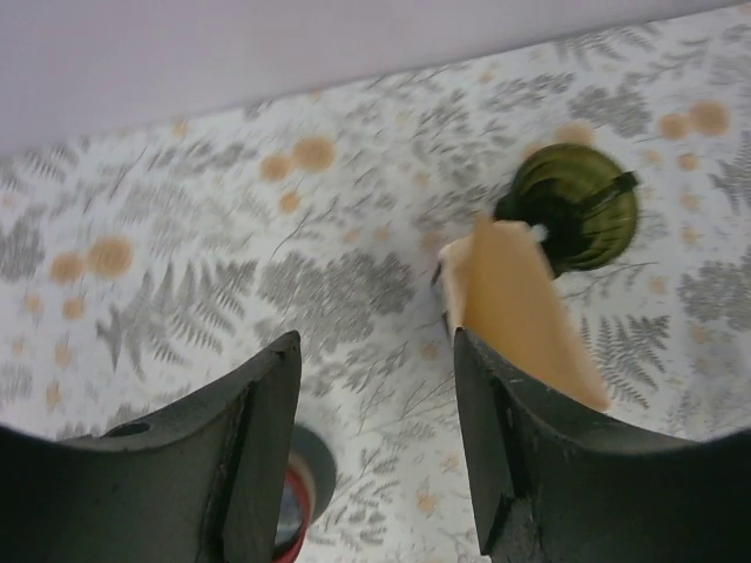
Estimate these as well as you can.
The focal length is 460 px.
From the hand's current position, the brown paper coffee filter is to the right.
The along-axis distance from the fingertips to the brown paper coffee filter works out to 9.5 centimeters.
